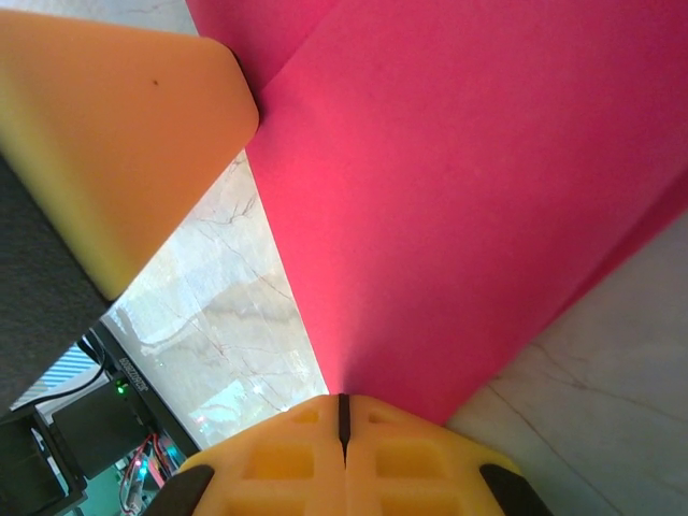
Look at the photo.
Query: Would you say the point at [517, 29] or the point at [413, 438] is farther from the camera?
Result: the point at [413, 438]
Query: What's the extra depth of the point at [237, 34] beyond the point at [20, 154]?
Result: around 2.5 cm
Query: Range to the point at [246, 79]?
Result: around 7.3 cm
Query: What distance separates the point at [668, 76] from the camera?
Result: around 3.4 cm
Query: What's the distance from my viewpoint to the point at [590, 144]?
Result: around 4.0 cm
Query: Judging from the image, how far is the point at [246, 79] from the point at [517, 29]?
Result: around 4.7 cm
